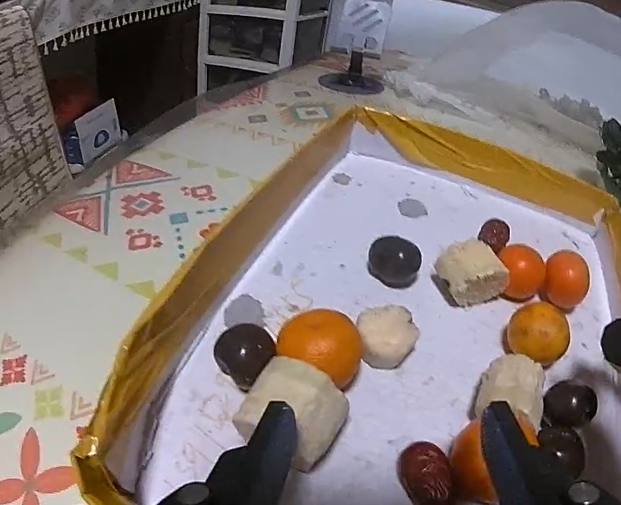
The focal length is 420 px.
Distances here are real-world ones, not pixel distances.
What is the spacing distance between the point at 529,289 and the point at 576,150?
1.121ft

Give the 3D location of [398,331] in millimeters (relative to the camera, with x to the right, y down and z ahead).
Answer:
(39, 35, 183)

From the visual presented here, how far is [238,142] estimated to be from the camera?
0.355 meters

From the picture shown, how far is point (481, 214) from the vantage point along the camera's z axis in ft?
0.966

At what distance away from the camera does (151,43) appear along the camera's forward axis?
4.708 ft

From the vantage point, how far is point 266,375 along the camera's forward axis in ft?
0.476

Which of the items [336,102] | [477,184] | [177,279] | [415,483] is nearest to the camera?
[415,483]

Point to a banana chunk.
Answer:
[298,406]

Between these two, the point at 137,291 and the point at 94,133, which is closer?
the point at 137,291

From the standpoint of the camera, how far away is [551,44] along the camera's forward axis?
454 mm

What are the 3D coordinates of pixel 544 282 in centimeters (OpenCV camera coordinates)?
(13.6, 1.5, 22.0)

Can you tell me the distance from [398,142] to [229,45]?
1.329m

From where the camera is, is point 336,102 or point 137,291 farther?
point 336,102

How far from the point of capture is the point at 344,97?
0.459 metres

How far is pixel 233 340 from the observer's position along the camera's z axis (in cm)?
16.8

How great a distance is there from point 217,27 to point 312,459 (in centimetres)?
157.9

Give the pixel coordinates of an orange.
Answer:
[473, 464]

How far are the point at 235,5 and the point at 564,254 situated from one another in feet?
4.829

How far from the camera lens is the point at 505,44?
45.7 cm
